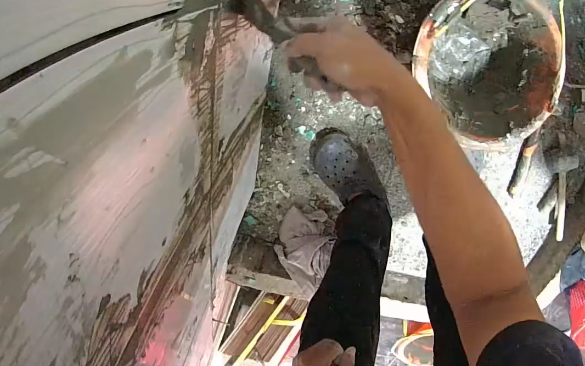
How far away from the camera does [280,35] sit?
319 mm

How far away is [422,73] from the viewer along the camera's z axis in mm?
467

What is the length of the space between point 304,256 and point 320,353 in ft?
1.45

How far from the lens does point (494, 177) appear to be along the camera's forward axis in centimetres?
75.5

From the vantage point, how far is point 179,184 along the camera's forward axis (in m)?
0.34

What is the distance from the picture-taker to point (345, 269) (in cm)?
64.9

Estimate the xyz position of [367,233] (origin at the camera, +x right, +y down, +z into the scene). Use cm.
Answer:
(15.9, 10.5, 69.9)

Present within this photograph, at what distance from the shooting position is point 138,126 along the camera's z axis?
229 mm

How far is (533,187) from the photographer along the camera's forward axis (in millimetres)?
740

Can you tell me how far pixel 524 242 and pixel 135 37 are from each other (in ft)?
3.50

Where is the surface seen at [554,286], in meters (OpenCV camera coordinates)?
(0.784, 0.287, 0.745)

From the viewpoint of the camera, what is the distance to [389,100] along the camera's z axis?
0.912 feet

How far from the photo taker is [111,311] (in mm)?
227

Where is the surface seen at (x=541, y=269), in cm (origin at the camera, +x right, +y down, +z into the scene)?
(76.5, 24.4, 80.0)
